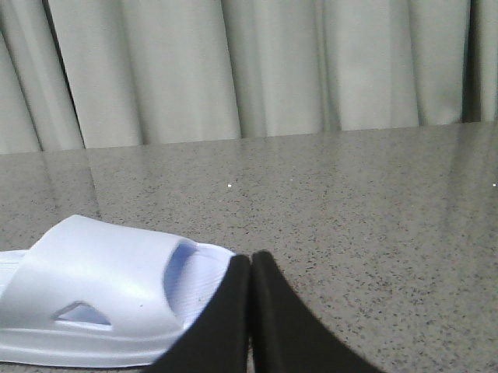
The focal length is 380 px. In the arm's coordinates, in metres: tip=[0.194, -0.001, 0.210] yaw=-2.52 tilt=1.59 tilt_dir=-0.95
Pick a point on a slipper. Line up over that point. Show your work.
Slipper: at (103, 294)
Where the gripper would land: below the image
Gap right in the image ~ -0.085 m
Gap up in the image ~ 0.075 m
Image right, in the arm's axes = (cos(yaw), sin(yaw)) = (cos(-2.52), sin(-2.52)) = (-0.813, -0.582)
Image up, in the arm's axes = (-sin(yaw), cos(yaw)) = (0.582, -0.813)
Move = gap right * image right + gap up * image up = -0.085 * (-0.813, -0.582) + 0.075 * (0.582, -0.813) = (0.113, -0.012) m
Goal = tip + move = (0.194, -0.001) + (0.113, -0.012) = (0.307, -0.013) m
Distance to move = sqrt(0.113**2 + (-0.012)**2) = 0.114 m
Already lined up (within 0.02 m)? 0.114 >= 0.02, so no
